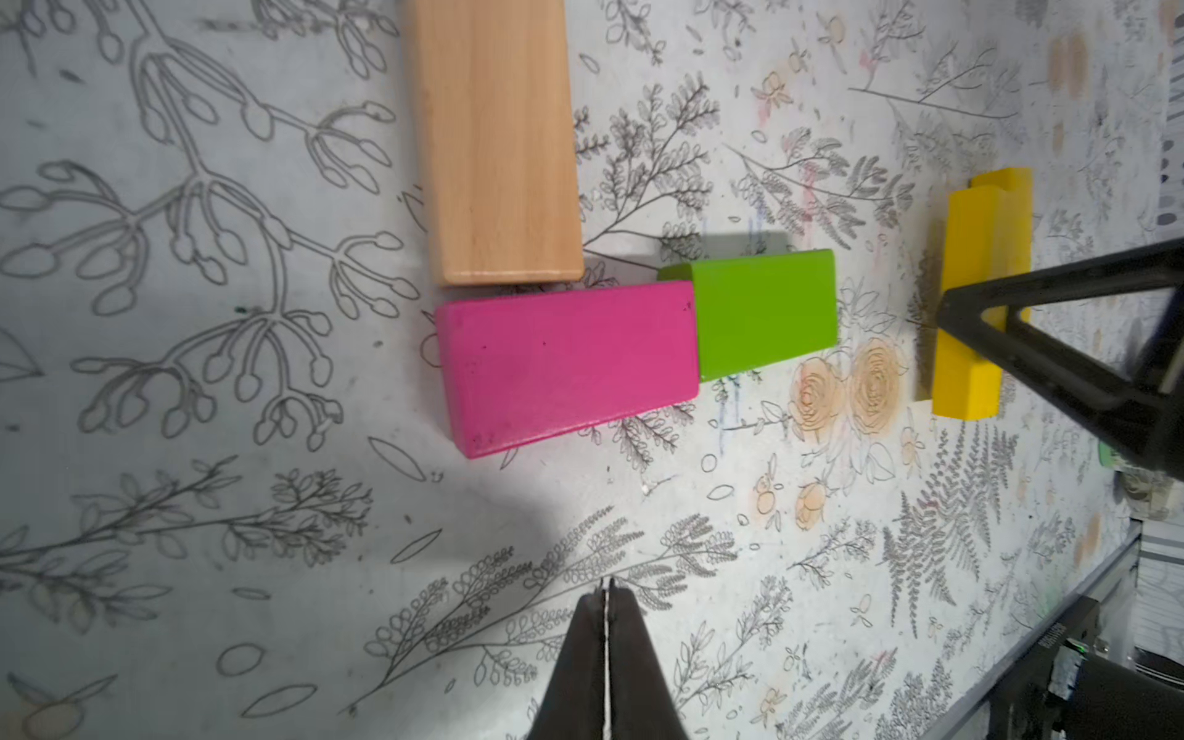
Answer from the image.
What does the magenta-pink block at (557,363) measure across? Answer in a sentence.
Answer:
The magenta-pink block at (557,363) is approximately 2.7 cm in width.
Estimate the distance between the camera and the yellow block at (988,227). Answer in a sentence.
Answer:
The range from the camera to the yellow block at (988,227) is 17.0 cm.
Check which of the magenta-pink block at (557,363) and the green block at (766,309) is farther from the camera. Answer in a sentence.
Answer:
Measured from the camera, the farther of the magenta-pink block at (557,363) and the green block at (766,309) is the green block.
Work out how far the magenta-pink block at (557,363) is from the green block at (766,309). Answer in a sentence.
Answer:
In the real scene, the magenta-pink block at (557,363) and the green block at (766,309) are separated by 6.7 cm, point to point.
